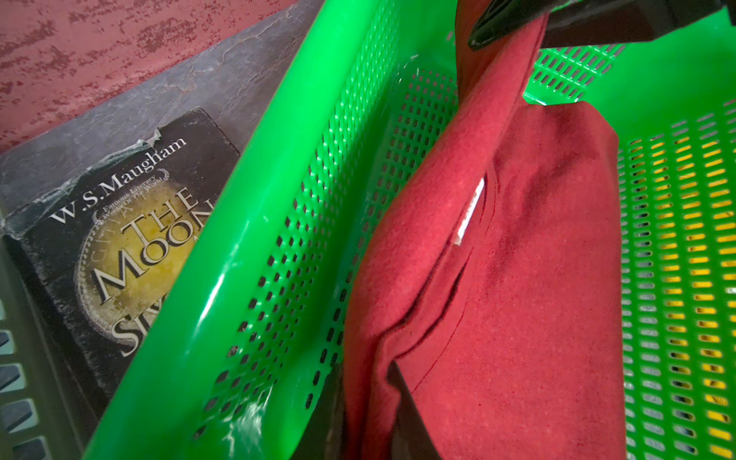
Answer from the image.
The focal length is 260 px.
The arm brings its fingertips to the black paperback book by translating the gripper 17.5 centimeters to the left, 0.3 centimeters up and 8.8 centimeters forward.
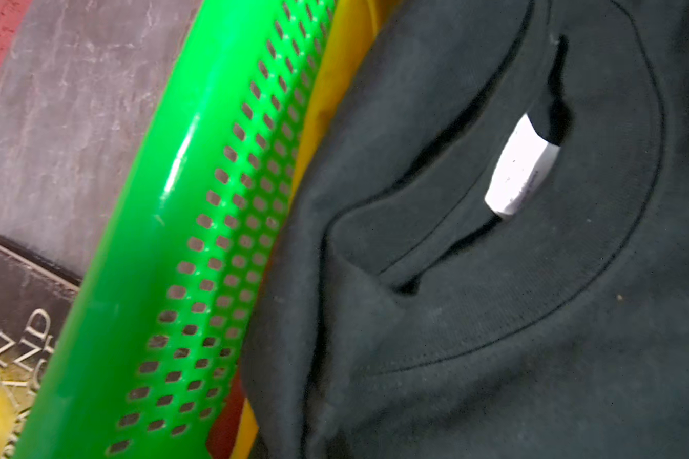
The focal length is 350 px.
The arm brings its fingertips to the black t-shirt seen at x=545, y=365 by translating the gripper 7.5 centimeters to the right, 0.5 centimeters up and 1.4 centimeters forward.
